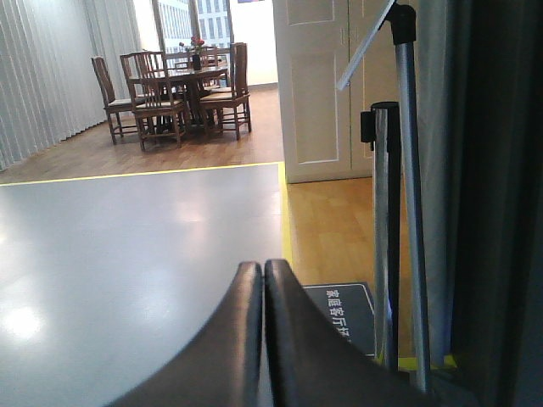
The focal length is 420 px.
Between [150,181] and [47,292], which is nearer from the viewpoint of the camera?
[47,292]

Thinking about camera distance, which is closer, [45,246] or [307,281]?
[307,281]

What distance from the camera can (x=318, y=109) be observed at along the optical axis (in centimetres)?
278.8

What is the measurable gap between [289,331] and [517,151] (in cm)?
93.5

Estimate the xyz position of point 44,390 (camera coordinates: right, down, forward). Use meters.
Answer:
(-0.699, 0.674, 1.370)

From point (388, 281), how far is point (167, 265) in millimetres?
1312

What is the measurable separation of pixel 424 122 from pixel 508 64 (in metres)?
0.251

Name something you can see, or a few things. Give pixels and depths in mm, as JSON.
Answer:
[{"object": "metal stand", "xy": [406, 170], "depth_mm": 648}, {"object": "dark floor sign", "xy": [343, 314], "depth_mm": 1566}]

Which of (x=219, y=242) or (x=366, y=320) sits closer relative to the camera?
(x=366, y=320)

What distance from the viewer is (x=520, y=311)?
2.918 feet

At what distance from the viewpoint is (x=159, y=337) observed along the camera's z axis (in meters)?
1.541

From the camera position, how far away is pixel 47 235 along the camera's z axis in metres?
2.585

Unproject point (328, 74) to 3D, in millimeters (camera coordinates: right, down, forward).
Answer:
(450, -714, 2697)

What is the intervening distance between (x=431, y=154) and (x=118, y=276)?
1542 millimetres

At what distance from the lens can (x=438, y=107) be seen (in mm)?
1013

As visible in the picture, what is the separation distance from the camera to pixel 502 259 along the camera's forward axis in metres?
0.936

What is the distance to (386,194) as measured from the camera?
91.2 cm

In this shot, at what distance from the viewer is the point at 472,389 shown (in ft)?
3.832
